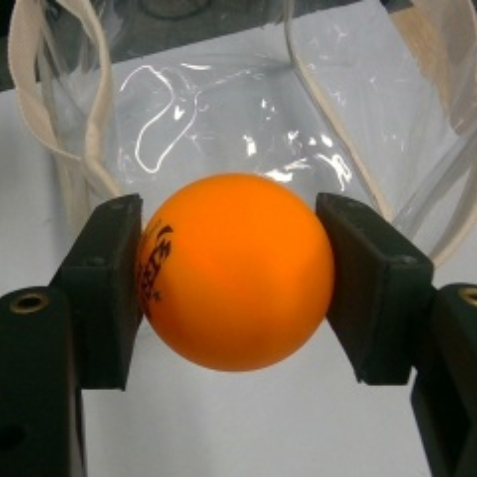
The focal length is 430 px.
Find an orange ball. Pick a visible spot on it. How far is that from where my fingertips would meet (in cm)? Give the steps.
Where the fingertips would meet: pixel (232, 263), depth ≈ 11.2 cm
Orange ball: pixel (235, 255), depth ≈ 8.4 cm
Forward = object depth − fingertip depth = 8.4 − 11.2 = -2.8 cm
Right of the fingertips ≈ -0.2 cm
Down from the fingertips ≈ -0.3 cm
Distance = √(forward² + right² + down²) = √((-2.8)² + (-0.2)² + (-0.3)²) = 2.8 cm
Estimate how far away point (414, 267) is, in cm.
7.4
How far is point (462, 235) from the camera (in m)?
0.138
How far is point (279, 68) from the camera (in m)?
0.408
